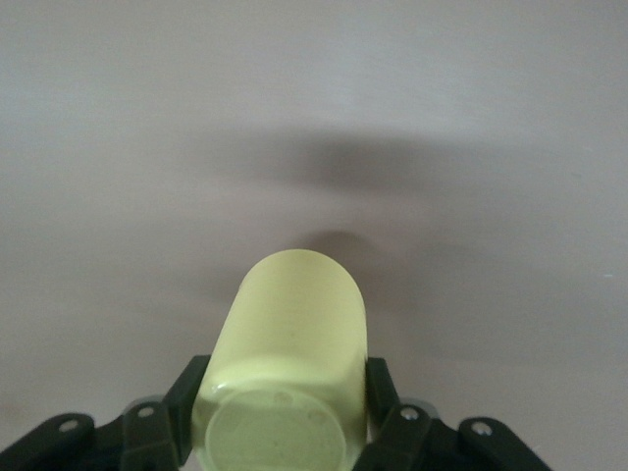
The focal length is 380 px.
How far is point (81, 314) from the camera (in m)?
0.292
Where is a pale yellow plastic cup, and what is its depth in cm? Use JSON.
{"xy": [280, 406], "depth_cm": 11.1}
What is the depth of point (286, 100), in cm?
23.2
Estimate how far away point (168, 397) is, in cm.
12.1
